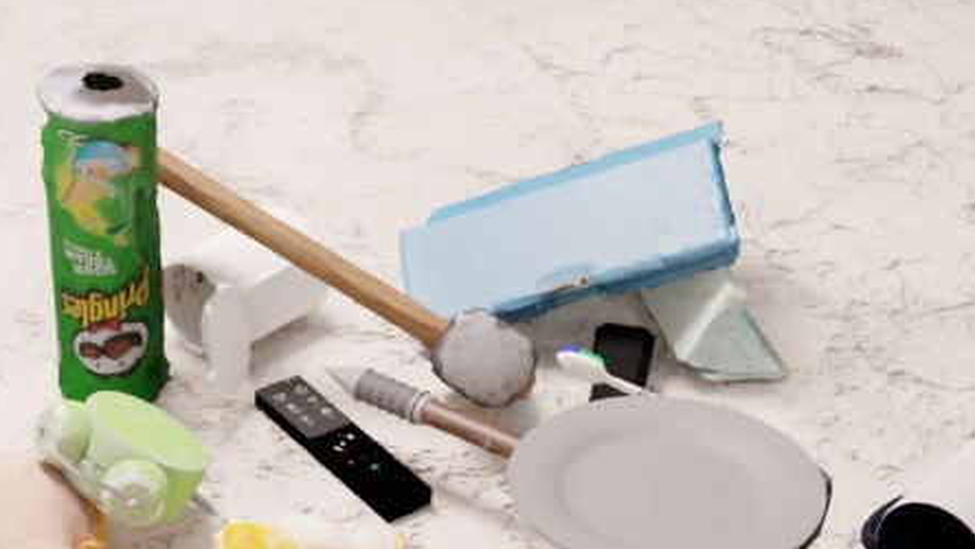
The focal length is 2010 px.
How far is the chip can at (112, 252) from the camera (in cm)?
124.4
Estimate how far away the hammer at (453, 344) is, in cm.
127.5
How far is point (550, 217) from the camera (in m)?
1.351
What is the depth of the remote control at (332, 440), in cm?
127.0
